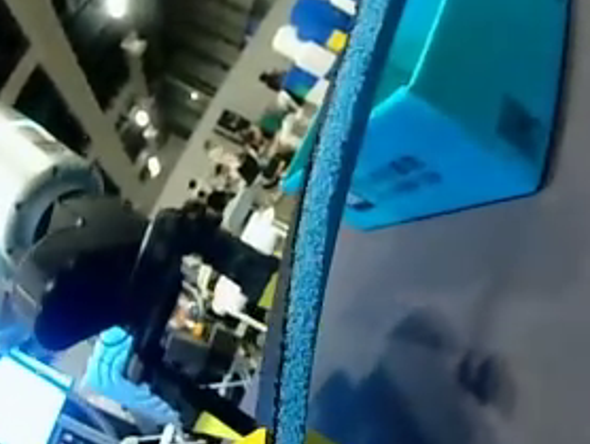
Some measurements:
- point-to-point distance the blue shoebox at (459, 88)–the point at (238, 421): 285 millimeters
- point-to-point distance the point at (102, 120)–the insole at (332, 171): 8187 millimeters
- point-to-point distance the point at (578, 364)–the point at (238, 5): 7848 millimeters
- point-to-point distance the point at (442, 183)–the point at (351, 128): 358 millimeters
- the insole at (332, 171)/the point at (238, 5) farther from lens: the point at (238, 5)
- the blue shoebox at (459, 88)/the point at (442, 183) closer to camera: the blue shoebox at (459, 88)
- measured depth of the point at (102, 120): 7295 millimeters
